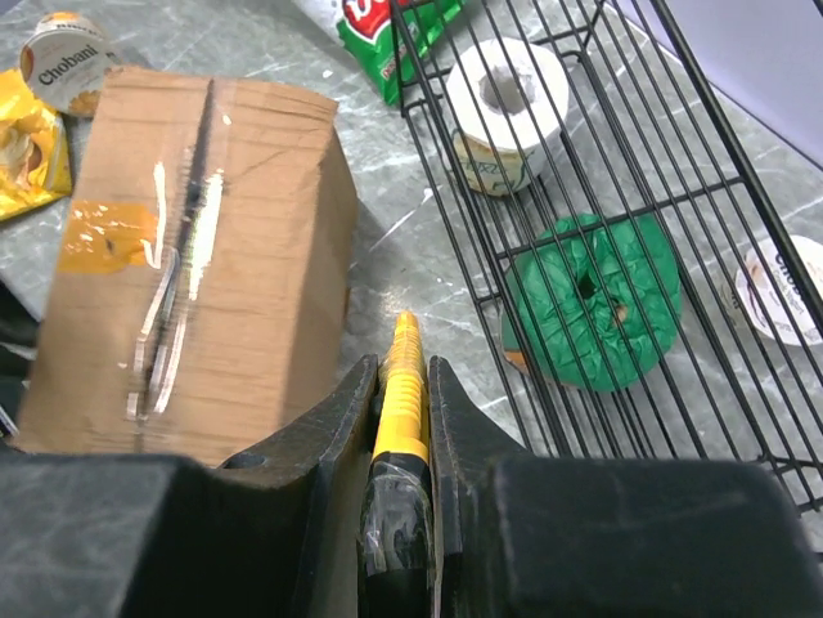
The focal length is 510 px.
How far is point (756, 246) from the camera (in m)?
0.421
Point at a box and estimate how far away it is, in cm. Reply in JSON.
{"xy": [261, 344], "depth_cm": 29.8}
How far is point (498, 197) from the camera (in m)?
0.498
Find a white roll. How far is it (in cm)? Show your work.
Position in the image: (470, 90)
Opposite edges: (501, 39), (520, 190)
Span in the image = sqrt((520 - 501)^2 + (190 - 39)^2) = 152 px
True span: about 12.7 cm
Distance = focal length * true span / span in the image = 510 * 12.7 / 152 = 42.6 cm
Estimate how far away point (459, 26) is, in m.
0.539
